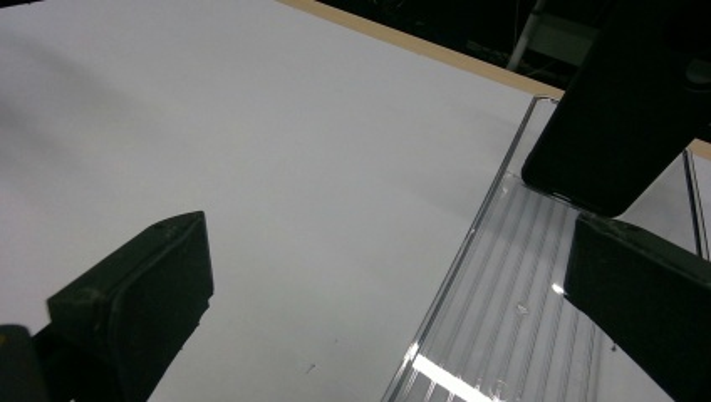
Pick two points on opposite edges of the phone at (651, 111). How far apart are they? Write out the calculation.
True size ≈ 7.9 cm
Edge pixels: (579, 70), (694, 136)
Size in pixels = √((694 − 579)² + (136 − 70)²) = 133 px
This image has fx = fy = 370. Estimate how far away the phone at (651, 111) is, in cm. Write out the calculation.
Distance = focal length × true size / size in pixels = 370 × 7.9 / 133 = 22.0 cm
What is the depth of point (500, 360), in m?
0.197
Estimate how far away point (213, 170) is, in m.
0.276
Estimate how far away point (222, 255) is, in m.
0.226
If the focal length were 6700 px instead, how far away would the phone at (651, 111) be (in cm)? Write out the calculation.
Distance = focal length × true size / size in pixels = 6700 × 7.9 / 133 = 398.0 cm
